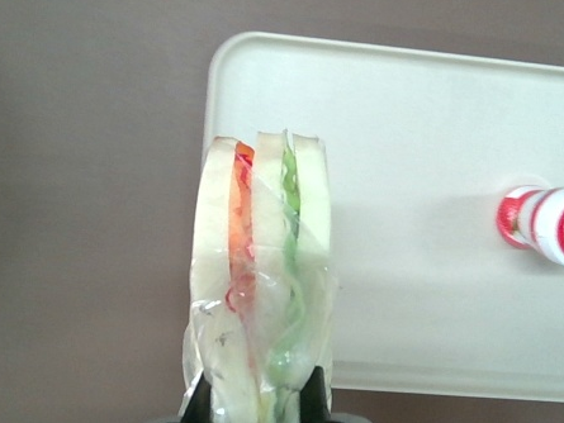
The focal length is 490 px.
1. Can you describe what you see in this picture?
A plastic-wrapped item sits in front of the camera above a pale tray on a brownish-grey surface, with a small red and white bottle-like object on the right.
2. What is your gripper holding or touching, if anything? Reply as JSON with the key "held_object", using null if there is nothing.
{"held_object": "sandwich in clear plastic wrap"}
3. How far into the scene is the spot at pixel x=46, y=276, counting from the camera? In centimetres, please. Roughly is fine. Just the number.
38
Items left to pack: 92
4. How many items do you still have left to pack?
92 items
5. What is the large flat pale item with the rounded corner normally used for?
It is a tray, normally used for carrying or holding food and other items.
